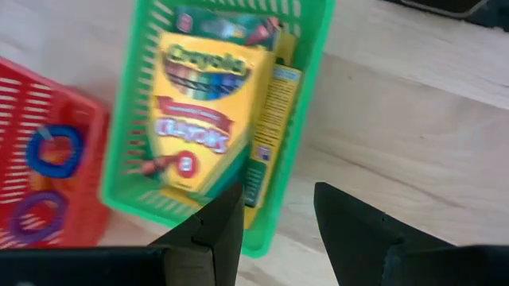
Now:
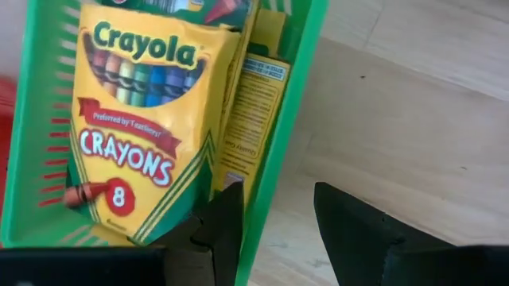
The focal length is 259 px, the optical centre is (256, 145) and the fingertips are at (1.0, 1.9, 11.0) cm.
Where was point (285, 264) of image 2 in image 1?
[303, 217]
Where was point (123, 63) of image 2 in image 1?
[191, 72]
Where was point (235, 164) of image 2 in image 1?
[264, 140]
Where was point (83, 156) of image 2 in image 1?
[158, 137]
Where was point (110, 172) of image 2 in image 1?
[179, 147]
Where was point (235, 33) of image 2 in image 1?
[270, 52]
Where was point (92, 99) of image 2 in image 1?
[166, 97]
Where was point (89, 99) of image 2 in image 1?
[164, 97]
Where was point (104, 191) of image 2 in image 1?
[173, 161]
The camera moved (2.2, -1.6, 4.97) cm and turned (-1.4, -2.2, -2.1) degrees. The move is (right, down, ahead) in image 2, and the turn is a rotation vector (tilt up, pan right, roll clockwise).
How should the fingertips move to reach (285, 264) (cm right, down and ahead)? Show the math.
In image 1: (303, 217)
Lens distortion: small
With the camera's turn undone = (303, 217) rotated by (1.4, 2.2, 2.1) degrees = (310, 213)
Shift in y = 213 - 264 = -51 px
Pixels from centre = 213 - 145 = 68 px
Depth = (focal length · move down - pixels from centre · move ahead) / shift = (259 · (-1.6) - 68 · 4.97) / (-51) = (-414.4 - 337.96) / (-51) = -752.36 / (-51) = 14.8 cm
Right of the camera = (x - centre x) · depth / focal length = (285 - 256) · 14.8 / 259 = 1.7 cm
Down from the camera = (y - centre y) · depth / focal length = (264 - 145) · 14.8 / 259 = 6.8 cm
From the fingertips = (right, down, depth) - fingertips = (1.7, 6.8, 14.8) - (1.0, 1.9, 11.0) = (0.7, 4.9, 3.8) cm
If I closed now, would that point be between the fingertips? no
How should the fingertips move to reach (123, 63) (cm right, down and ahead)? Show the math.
In image 1: (191, 72)
Lens distortion: small
With the camera's turn undone = (191, 72) rotated by (1.4, 2.2, 2.1) degrees = (204, 64)
Shift in x = 204 - 123 = 81 px
Pixels from centre = 204 - 256 = -52 px
Depth = (focal length · move right - pixels from centre · move ahead) / shift = (259 · 2.2 - (-52) · 4.97) / 81 = (569.8 - (-258.44)) / 81 = 828.24 / 81 = 10.2 cm
Right of the camera = (x - centre x) · depth / focal length = (123 - 256) · 10.2 / 259 = -5.2 cm
Down from the camera = (y - centre y) · depth / focal length = (63 - 145) · 10.2 / 259 = -3.2 cm
From the fingertips = (right, down, depth) - fingertips = (-5.2, -3.2, 10.2) - (1.0, 1.9, 11.0) = (-6.2, -5.1, -0.8) cm
If I closed now, would that point be between the fingertips? no
